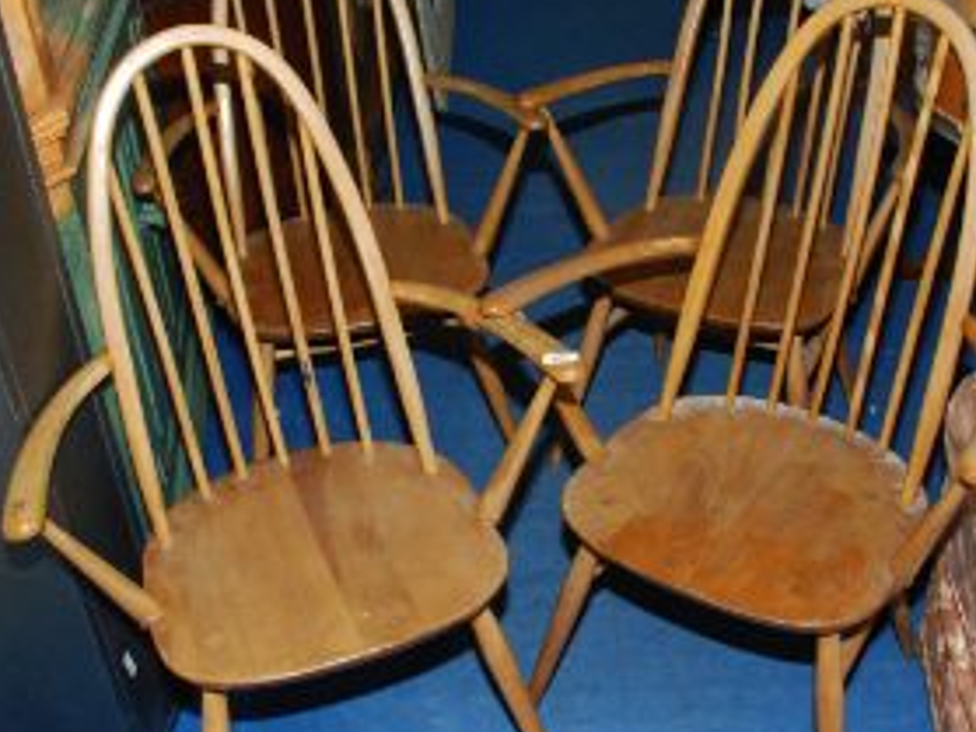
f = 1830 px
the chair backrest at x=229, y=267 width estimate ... 0.37 meters.
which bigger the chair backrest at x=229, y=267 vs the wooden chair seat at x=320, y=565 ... The chair backrest.
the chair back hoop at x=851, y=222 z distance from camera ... 2.34 meters.
